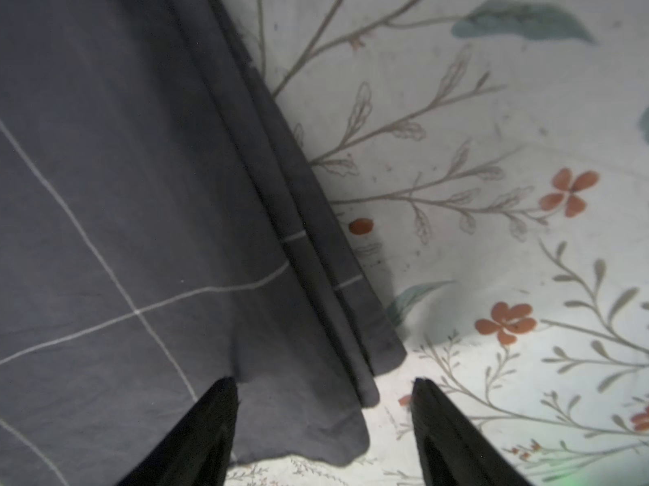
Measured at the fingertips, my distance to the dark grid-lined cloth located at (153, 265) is 7.2 centimeters.
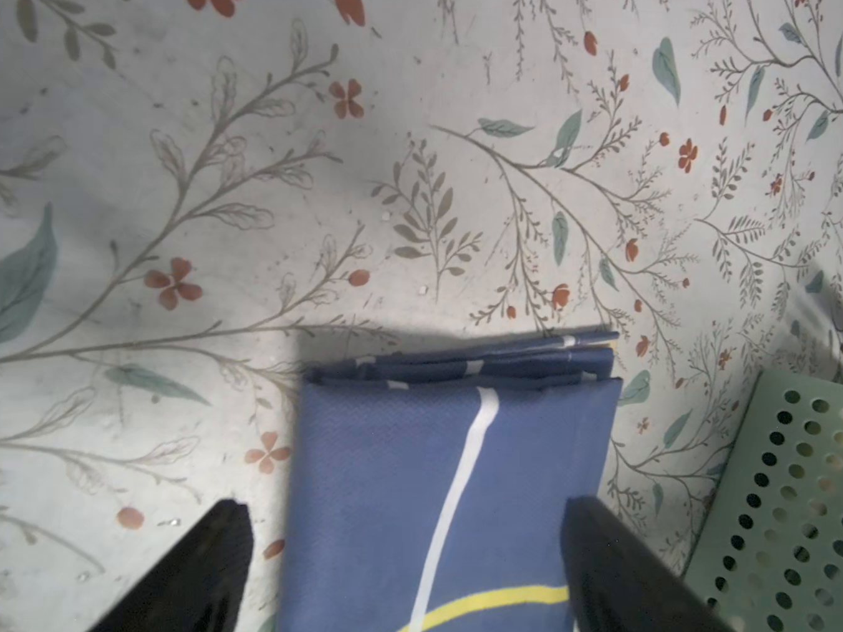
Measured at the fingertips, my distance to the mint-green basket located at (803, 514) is 32.2 centimeters.
